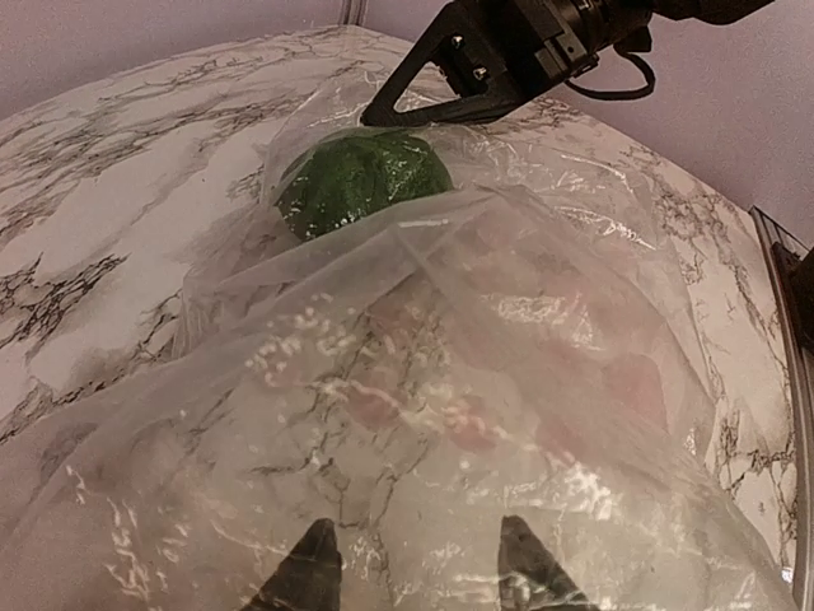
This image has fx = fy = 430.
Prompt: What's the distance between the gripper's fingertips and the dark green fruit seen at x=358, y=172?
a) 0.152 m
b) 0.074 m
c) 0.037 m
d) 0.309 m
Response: a) 0.152 m

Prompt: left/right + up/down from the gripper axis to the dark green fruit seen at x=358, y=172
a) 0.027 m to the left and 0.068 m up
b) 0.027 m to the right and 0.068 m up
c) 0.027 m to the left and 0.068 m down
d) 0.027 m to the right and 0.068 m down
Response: a) 0.027 m to the left and 0.068 m up

